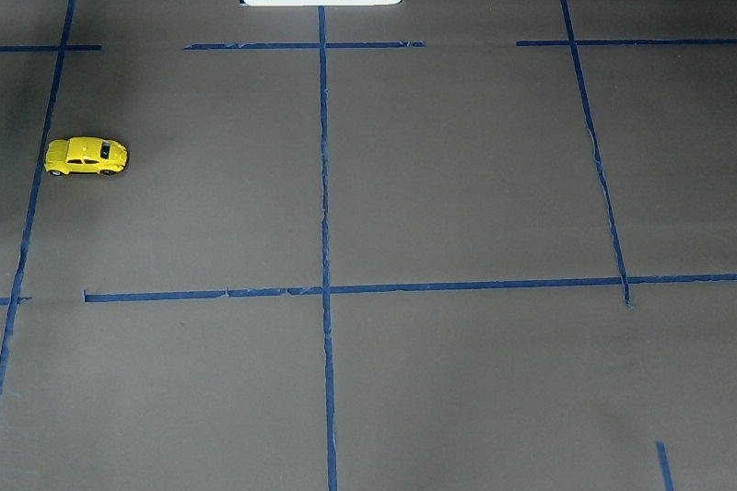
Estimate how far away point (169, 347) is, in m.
0.794
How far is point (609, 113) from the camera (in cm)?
96.8
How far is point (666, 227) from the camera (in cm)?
89.1
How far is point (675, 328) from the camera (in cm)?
83.7
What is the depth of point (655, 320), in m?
0.840
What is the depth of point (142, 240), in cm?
85.1
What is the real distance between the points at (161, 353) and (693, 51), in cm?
91.5
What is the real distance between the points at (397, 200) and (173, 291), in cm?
32.0
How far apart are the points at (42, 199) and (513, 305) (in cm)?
64.9
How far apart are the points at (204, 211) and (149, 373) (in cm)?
22.5
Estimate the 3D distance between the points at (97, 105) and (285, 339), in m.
0.446
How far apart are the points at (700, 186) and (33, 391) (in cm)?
92.9
